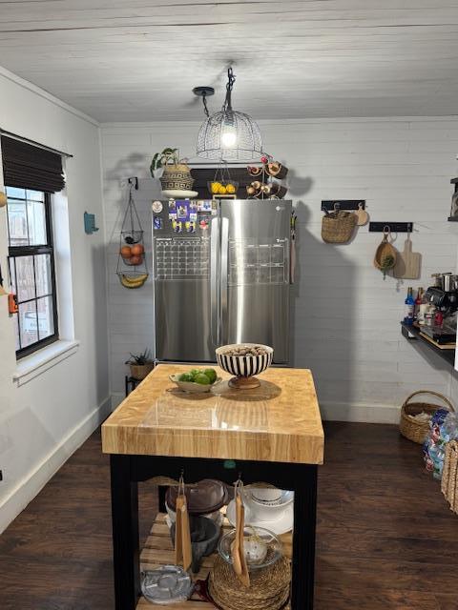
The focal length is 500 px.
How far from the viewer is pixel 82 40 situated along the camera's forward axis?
2350 millimetres

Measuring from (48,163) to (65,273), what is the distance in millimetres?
798

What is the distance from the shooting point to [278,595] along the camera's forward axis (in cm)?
197

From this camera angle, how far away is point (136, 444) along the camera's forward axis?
171 centimetres

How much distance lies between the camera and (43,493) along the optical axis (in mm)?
3172

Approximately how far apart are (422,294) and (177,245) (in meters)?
2.03

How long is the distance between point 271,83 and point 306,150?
112cm

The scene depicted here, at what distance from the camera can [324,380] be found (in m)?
4.36

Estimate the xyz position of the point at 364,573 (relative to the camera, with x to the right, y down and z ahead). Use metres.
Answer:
(0.67, 1.32, 2.47)

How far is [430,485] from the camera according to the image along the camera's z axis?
3.29 m

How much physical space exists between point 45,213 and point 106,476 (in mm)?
1881

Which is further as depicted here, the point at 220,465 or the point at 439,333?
the point at 439,333

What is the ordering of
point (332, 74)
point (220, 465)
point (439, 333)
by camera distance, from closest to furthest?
point (220, 465), point (332, 74), point (439, 333)

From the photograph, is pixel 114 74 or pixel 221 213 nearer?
pixel 114 74

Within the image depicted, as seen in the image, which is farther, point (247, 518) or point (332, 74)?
point (332, 74)

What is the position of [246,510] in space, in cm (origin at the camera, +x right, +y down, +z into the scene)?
(8, 96, 233)

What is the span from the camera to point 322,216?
164 inches

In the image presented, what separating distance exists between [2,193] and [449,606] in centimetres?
294

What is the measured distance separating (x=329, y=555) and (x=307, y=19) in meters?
2.56

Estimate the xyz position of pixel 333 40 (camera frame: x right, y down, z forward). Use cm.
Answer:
(49, -123, 234)

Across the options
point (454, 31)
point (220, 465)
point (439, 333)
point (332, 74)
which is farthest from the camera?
point (439, 333)

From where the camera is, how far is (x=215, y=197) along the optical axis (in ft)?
11.9

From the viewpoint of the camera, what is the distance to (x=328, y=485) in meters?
3.29
